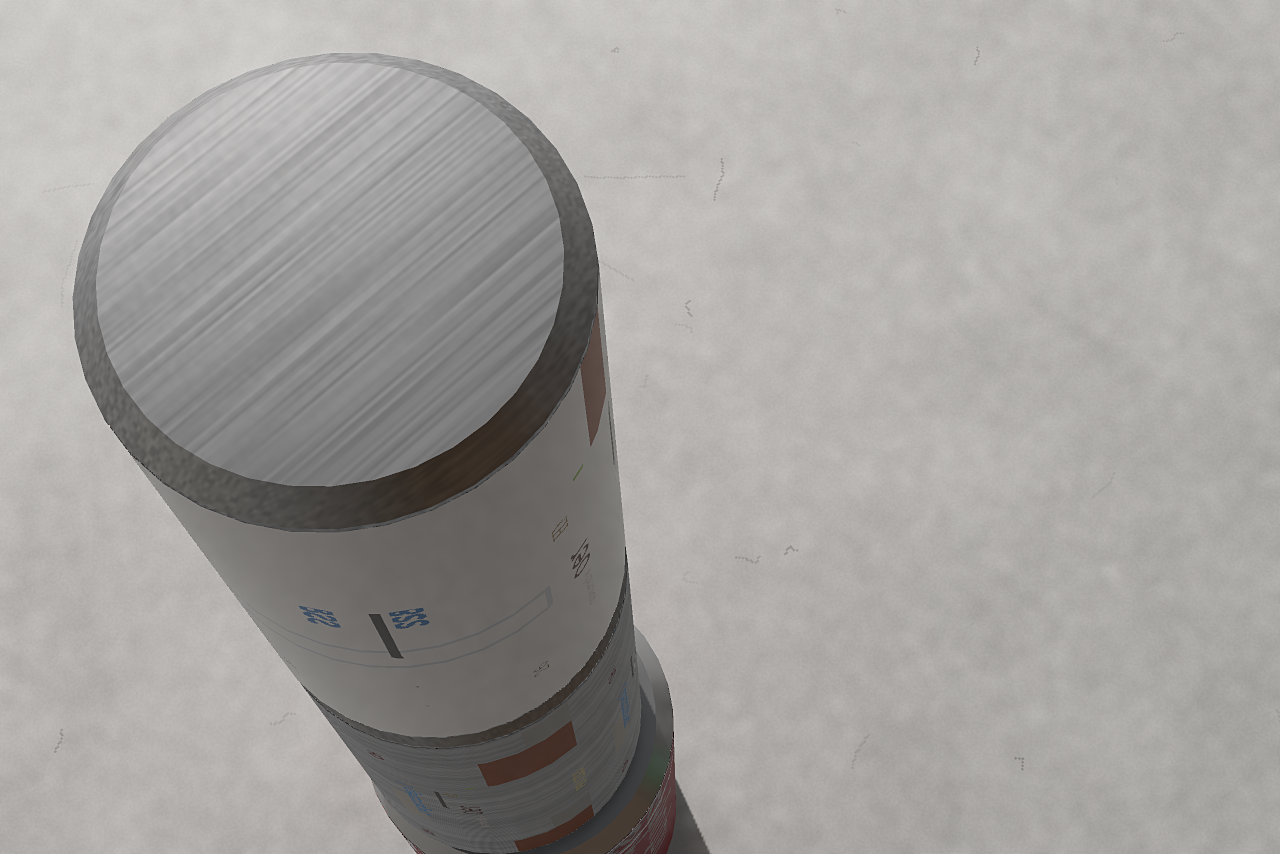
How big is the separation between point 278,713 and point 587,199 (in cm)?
19.0

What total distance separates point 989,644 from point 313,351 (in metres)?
0.383

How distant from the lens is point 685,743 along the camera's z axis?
22.97 inches

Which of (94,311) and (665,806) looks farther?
(665,806)

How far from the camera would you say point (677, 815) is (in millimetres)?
576

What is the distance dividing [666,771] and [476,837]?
5.6cm

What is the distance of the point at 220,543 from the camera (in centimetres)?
25.9

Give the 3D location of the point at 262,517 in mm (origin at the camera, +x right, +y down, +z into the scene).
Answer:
(-45, 11, 240)

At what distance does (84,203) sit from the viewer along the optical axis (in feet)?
2.140

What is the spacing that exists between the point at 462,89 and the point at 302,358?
4.2 cm

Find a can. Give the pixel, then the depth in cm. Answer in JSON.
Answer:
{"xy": [369, 380], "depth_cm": 24.2}

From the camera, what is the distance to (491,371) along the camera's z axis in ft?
0.796

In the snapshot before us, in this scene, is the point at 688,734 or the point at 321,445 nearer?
the point at 321,445

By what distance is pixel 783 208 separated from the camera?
64.6 centimetres

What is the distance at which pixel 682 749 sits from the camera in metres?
0.583

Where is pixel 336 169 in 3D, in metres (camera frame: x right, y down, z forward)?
(-0.038, -0.032, 0.253)

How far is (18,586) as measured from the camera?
60.6 centimetres
